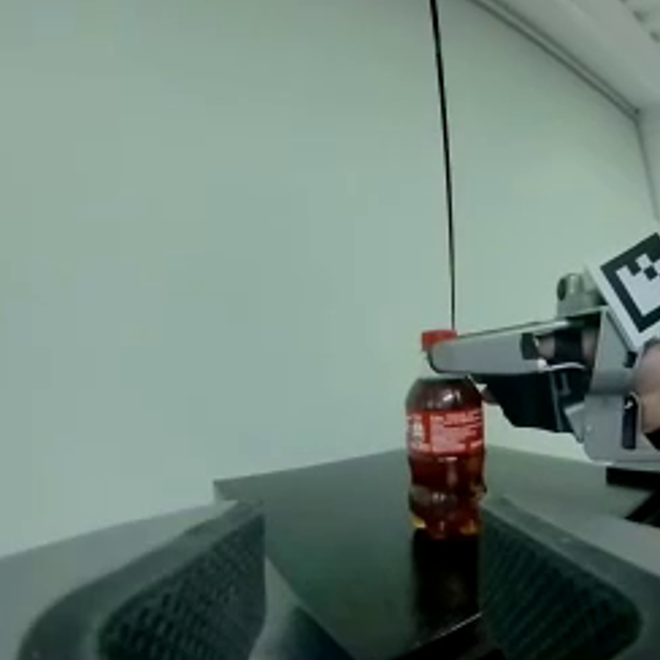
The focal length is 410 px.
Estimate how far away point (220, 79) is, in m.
0.83
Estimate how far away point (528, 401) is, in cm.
30.4
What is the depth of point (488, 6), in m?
1.42
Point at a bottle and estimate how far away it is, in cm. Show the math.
Location: (447, 431)
Endpoints: (409, 451), (482, 451)
Size in pixels = 482 - 409 = 73 px
True size ≈ 5.3 cm
Distance = focal length * true size / size in pixels = 410 * 5.3 / 73 = 29.8 cm
